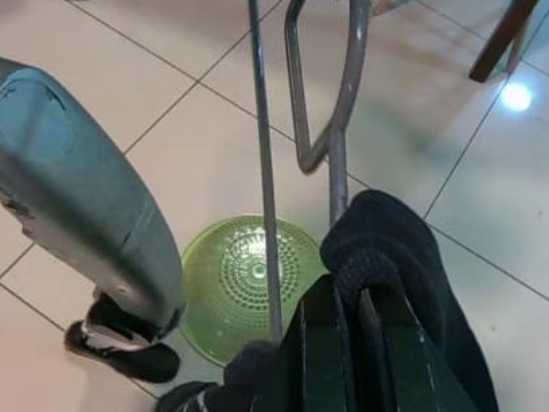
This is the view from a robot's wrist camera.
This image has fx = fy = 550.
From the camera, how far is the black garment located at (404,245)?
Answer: 11.0 cm.
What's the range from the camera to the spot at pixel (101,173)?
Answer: 37.0 cm.
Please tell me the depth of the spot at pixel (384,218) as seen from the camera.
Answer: 11.6 cm.
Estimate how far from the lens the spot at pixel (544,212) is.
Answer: 97.0 cm.
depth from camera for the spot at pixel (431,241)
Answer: 12.2 cm.
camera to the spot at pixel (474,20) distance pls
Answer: 120.5 cm.
